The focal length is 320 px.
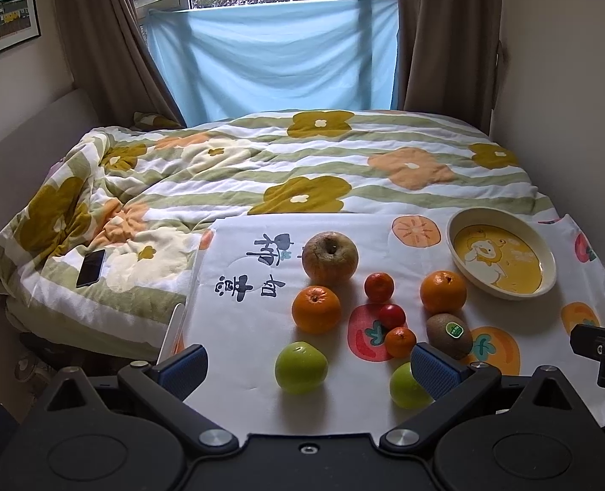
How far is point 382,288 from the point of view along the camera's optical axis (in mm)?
386

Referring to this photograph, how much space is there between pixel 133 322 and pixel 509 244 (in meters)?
0.794

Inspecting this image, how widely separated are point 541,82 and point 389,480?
1.471m

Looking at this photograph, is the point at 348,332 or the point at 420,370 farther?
the point at 348,332

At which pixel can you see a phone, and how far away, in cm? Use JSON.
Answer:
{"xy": [91, 267], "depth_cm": 75.7}

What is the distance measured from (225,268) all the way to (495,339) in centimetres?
39.5

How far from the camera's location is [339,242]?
404 mm

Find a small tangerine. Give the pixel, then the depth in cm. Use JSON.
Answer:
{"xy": [378, 286], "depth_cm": 38.7}

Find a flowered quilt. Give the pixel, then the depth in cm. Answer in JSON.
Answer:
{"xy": [315, 168], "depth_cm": 100.0}

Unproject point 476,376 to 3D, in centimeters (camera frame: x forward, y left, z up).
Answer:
(8.2, -5.5, -4.0)

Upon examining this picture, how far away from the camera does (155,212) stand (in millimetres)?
937

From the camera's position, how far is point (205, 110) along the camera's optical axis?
1.623 meters

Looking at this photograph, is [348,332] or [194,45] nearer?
[348,332]

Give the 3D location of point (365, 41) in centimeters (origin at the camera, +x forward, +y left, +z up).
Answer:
(137.8, -31.5, 107.1)

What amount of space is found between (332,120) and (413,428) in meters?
1.342

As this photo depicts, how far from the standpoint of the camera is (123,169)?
3.496 ft

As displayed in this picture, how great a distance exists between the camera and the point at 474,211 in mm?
485

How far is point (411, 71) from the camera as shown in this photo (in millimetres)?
1326

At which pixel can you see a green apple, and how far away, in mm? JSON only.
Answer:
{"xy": [301, 367], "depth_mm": 299}

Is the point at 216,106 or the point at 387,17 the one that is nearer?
the point at 387,17

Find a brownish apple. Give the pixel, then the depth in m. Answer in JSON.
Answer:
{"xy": [330, 257], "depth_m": 0.393}

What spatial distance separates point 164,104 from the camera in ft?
4.990
